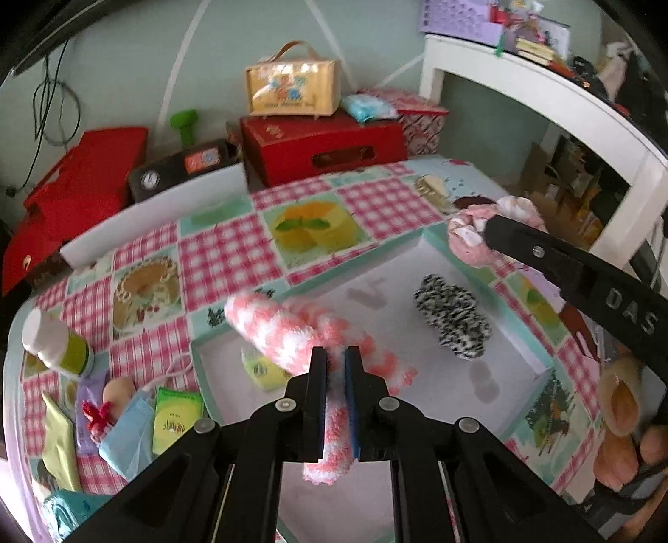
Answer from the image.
Work out how far the pink-and-white fuzzy sock seen at (x=290, y=336) is from the black-and-white sock seen at (x=454, y=316). I need it in centimetres. Reply in plain English.

I get 17.4 centimetres.

Is the pink-and-white fuzzy sock seen at (x=290, y=336) nearer the camera than the black-and-white sock seen at (x=454, y=316), or is it the reverse? Reply in plain English.

The pink-and-white fuzzy sock is the nearer one.

Let me check the distance from the white tray seen at (x=443, y=380) to the spot at (x=377, y=77). I need it in centimetres. Reply in plain English.

Somewhere around 82.2 centimetres.

For this image, is the white tray seen at (x=443, y=380) less than 10 centimetres away from the camera? (Y/N)

N

Give me the depth of the spot at (x=397, y=139). I need it in centimetres. Reply in plain English.

Maybe 54.2 centimetres.

depth of the spot at (x=411, y=162)
I need it in centimetres. Reply in plain English.

48.2 centimetres, roughly.

Work out how far the spot at (x=425, y=223) is from the camera's viewpoint. I need it in centimetres. Reply in plain English.

Approximately 36.0 centimetres.

